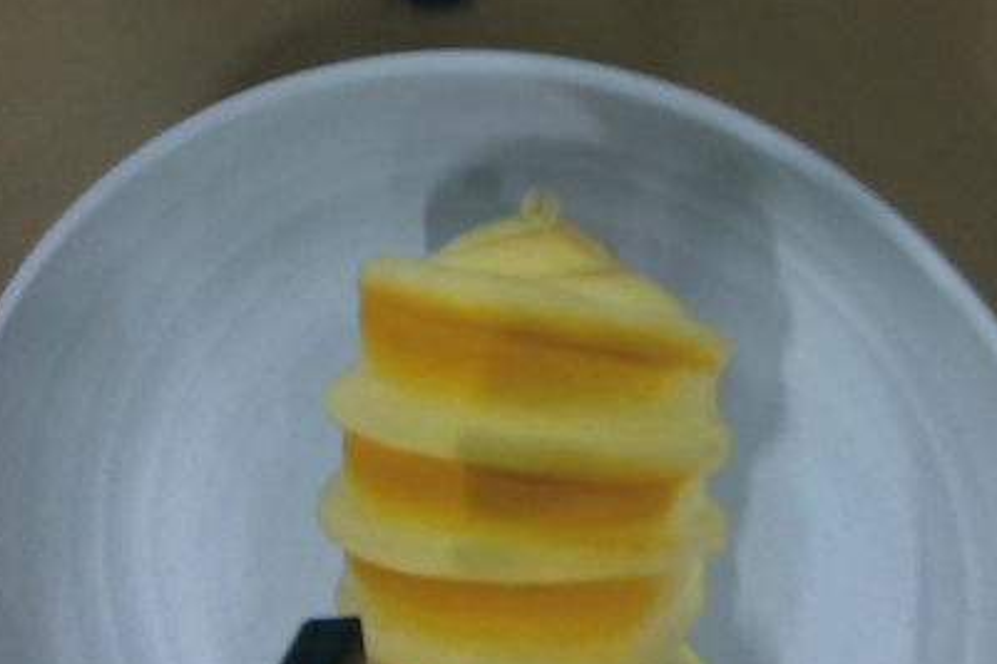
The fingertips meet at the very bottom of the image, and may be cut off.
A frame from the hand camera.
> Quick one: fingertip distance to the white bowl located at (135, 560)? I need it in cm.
12.9
